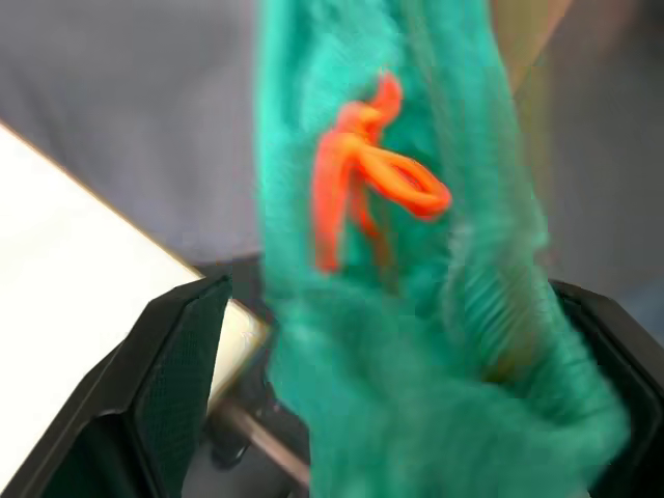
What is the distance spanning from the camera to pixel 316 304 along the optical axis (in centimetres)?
9.7

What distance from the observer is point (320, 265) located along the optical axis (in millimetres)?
102

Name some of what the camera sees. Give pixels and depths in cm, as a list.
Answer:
- orange drawstring (364, 176): 10.1 cm

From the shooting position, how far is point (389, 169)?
96 millimetres

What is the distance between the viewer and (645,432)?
6.1 centimetres

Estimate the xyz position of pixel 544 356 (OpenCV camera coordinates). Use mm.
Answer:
(39, 18, 72)

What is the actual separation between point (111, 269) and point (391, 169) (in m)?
0.209

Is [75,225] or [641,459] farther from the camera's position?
[75,225]

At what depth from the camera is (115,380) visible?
64 mm

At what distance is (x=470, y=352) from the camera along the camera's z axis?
7.7 centimetres

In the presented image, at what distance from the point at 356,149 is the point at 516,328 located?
0.054m

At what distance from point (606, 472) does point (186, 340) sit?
0.245ft

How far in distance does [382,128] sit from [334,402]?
0.231 ft

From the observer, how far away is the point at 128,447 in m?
0.062

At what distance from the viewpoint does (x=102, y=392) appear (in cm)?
6.3

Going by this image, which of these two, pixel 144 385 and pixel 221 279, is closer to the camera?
pixel 144 385

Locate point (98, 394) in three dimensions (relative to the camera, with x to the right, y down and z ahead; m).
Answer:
(-0.035, 0.022, 0.062)
